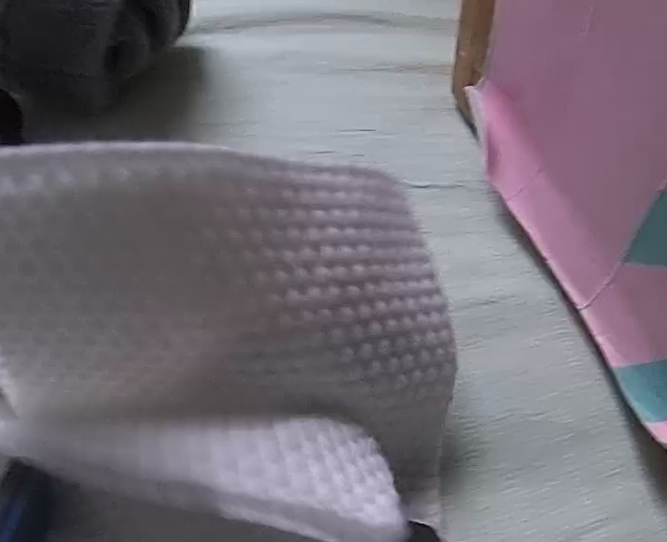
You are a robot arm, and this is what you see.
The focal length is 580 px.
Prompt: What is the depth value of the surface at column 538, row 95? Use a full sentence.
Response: The distance from the camera to the surface at column 538, row 95 comes out to 154 mm.

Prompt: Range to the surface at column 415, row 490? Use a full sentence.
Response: From the viewpoint of this photo, the surface at column 415, row 490 is 115 mm away.

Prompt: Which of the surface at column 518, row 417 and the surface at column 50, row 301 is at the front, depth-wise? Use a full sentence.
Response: Of the surface at column 518, row 417 and the surface at column 50, row 301, the one in front from the camera's view is the surface at column 50, row 301.

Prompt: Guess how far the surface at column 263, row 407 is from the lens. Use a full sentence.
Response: The distance from the camera to the surface at column 263, row 407 is 94 mm.

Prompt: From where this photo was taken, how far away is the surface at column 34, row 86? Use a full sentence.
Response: The surface at column 34, row 86 has a depth from the camera of 171 mm.

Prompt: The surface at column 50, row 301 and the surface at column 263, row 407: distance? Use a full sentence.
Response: The straight-line distance between the surface at column 50, row 301 and the surface at column 263, row 407 is 39 mm.

